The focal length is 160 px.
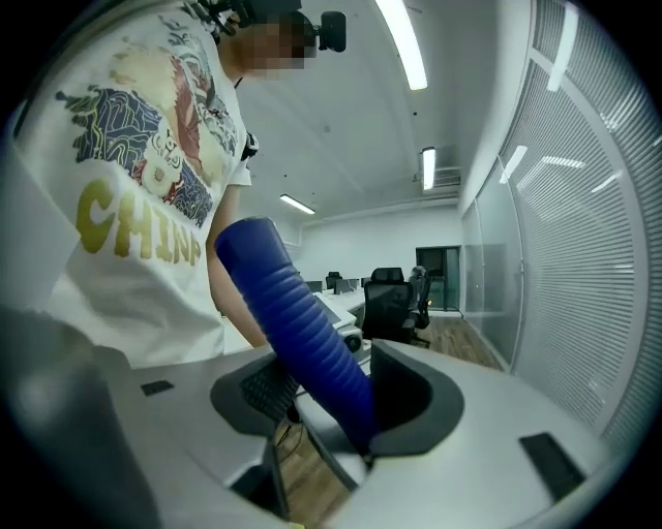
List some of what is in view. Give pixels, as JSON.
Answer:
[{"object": "ribbed blue grip", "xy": [295, 311]}]

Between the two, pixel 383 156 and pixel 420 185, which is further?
pixel 420 185

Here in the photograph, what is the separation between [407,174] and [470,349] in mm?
4031

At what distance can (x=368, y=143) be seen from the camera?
2.618 m

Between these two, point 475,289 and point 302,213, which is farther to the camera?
point 302,213

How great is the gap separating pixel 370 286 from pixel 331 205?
407.1 centimetres

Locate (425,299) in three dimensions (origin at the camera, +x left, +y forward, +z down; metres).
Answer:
(-1.343, 2.112, 0.462)

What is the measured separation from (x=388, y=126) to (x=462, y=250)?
3.390 metres

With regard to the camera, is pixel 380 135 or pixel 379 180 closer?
pixel 380 135

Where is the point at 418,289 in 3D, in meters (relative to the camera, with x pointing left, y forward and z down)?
(-1.498, 2.607, 0.393)

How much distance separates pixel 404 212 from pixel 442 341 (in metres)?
3.373

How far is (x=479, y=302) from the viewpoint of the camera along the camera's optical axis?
2.248 meters

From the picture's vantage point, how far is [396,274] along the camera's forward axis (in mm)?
1616

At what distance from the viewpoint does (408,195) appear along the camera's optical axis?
12.725 ft

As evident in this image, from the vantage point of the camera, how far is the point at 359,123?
7.059 feet

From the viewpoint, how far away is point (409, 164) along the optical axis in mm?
3133

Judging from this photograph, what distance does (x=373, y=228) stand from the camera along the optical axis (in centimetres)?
445.3

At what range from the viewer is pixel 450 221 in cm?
349.5
